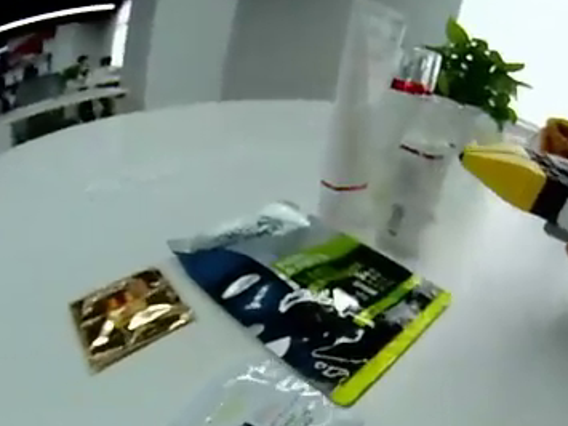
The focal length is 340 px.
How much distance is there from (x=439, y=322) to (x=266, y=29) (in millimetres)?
3343

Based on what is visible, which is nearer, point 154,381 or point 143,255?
point 154,381

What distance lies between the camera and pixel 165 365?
140 millimetres

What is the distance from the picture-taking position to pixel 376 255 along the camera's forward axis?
9.13 inches

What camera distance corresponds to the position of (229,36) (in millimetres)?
2646

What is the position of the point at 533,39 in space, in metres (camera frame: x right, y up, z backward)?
(1.491, 1.312, -1.610)

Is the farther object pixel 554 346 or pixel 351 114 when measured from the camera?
pixel 351 114

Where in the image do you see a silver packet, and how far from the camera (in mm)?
(237,233), 247 mm

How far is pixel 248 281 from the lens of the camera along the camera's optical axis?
0.20 metres

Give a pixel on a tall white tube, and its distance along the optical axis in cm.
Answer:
(360, 96), 24.4 cm

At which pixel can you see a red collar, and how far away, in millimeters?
(410, 87), 293 millimeters

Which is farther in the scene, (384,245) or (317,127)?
(317,127)

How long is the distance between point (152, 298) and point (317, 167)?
0.29 meters

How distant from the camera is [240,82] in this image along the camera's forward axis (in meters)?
3.27

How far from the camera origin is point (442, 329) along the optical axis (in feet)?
0.56

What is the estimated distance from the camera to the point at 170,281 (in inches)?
7.76

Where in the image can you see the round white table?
[13,425]

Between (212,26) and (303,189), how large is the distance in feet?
8.93

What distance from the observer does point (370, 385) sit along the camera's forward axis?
13.4 centimetres

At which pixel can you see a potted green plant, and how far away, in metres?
[485, 64], 0.760 metres

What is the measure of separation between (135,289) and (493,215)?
0.40 metres

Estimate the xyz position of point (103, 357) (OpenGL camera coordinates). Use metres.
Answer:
(-0.094, -0.062, -0.140)
